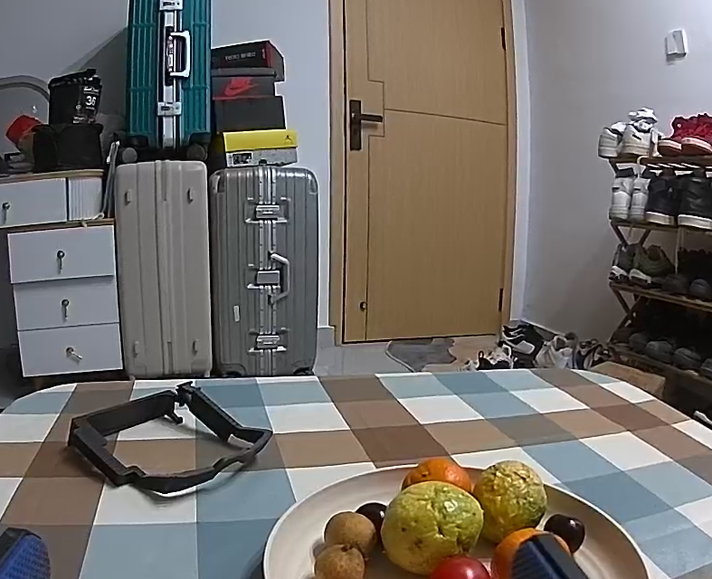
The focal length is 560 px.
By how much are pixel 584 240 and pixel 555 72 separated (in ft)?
2.704

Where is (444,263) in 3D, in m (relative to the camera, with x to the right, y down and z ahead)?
(0.421, -0.128, 2.629)

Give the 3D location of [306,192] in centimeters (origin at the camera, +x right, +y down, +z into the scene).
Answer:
(-15.6, -31.8, 179.2)

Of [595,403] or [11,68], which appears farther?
[11,68]

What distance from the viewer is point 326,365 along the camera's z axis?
219.4cm

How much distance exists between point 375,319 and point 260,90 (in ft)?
3.829

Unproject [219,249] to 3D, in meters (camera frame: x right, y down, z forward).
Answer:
(-0.433, -0.134, 1.745)

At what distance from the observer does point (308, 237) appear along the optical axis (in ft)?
5.999

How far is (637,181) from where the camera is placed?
1.669 m

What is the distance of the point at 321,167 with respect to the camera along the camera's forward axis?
233.8cm

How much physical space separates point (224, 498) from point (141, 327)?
1.473 metres

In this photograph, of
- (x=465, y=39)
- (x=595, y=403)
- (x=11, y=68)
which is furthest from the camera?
(x=465, y=39)

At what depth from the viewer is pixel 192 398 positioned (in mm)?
445

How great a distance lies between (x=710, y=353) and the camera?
58.29 inches

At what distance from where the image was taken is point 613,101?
2091 millimetres

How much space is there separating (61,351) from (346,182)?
53.55 inches

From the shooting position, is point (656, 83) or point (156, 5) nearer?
point (156, 5)

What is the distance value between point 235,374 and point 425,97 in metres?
1.523

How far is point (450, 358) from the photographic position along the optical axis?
7.748ft

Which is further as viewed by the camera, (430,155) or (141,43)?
(430,155)

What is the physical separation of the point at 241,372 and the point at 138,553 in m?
1.567

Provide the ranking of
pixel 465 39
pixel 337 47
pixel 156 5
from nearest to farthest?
pixel 156 5, pixel 337 47, pixel 465 39

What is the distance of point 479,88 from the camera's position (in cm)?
254.6
